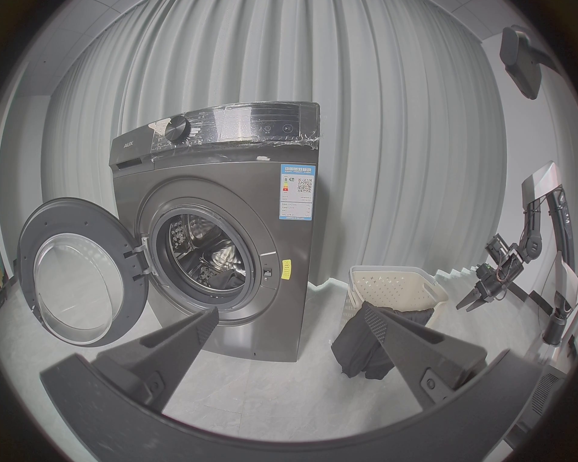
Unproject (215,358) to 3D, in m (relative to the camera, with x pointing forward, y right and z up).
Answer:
(0.510, -0.307, -0.537)

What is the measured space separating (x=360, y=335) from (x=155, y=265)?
2.228 ft

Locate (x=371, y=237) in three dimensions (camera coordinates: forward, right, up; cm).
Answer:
(95.1, 53.5, -4.3)

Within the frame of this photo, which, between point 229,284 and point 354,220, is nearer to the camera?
point 229,284

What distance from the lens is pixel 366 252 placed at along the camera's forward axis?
0.992 metres

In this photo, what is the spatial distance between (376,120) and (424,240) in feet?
2.890

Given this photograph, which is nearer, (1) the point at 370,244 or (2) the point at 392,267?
(2) the point at 392,267

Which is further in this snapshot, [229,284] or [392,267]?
[392,267]

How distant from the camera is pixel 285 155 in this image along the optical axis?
278 millimetres

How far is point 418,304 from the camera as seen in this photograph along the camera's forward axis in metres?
0.546

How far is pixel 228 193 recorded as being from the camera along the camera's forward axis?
0.311m

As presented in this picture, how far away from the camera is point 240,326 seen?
442mm

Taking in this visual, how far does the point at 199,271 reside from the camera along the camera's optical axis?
63.1cm

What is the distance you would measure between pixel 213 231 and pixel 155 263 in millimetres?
302

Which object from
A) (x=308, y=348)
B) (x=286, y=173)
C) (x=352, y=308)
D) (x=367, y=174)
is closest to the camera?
(x=286, y=173)

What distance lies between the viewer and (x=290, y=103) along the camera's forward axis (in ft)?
0.817

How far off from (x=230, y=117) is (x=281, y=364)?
32.08 inches

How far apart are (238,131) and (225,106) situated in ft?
0.229

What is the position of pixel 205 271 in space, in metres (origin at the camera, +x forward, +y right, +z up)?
(0.634, -0.371, -0.182)

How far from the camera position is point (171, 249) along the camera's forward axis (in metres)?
0.457

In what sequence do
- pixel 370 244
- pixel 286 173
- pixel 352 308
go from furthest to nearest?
pixel 370 244
pixel 352 308
pixel 286 173

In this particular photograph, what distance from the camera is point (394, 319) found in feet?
0.239

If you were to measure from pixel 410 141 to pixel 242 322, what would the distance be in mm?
1275
